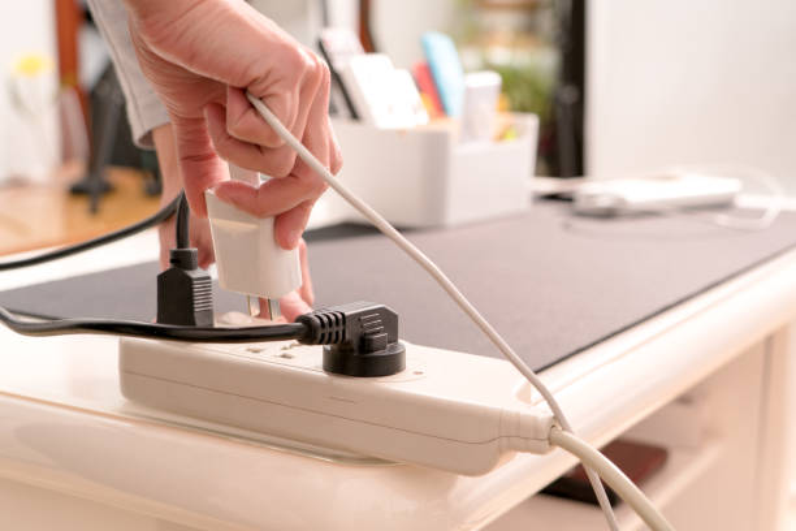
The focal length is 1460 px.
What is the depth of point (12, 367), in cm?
78.5
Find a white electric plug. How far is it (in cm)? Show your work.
Pixel: (250, 249)
Endpoints: (210, 190), (277, 299)
Size in the image = sqrt((277 - 210)^2 + (299 - 190)^2) = 128 px
Physical size ≈ 6.4 cm
Distance from the camera = focal length * physical size / size in the image = 1460 * 6.4 / 128 = 73.0 cm
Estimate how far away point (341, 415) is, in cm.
67.9
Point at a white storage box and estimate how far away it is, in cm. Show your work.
Pixel: (435, 172)
Endpoints: (341, 172), (531, 175)
Size in the image = sqrt((531 - 341)^2 + (175 - 172)^2) = 190 px
Physical size ≈ 16.5 cm
Distance from the camera = focal length * physical size / size in the image = 1460 * 16.5 / 190 = 126.8 cm
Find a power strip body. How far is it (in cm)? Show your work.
Pixel: (346, 409)
Endpoints: (120, 370), (549, 428)
Size in the image = sqrt((549 - 120)^2 + (428 - 370)^2) = 433 px
Physical size ≈ 20.4 cm
Distance from the camera = focal length * physical size / size in the image = 1460 * 20.4 / 433 = 68.8 cm
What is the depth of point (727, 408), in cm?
118.1
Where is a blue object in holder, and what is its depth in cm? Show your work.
Pixel: (445, 70)
Endpoints: (433, 31), (458, 115)
Size in the image = sqrt((458 - 433)^2 + (115 - 31)^2) = 88 px
Physical size ≈ 7.9 cm
Distance from the camera = focal length * physical size / size in the image = 1460 * 7.9 / 88 = 131.1 cm
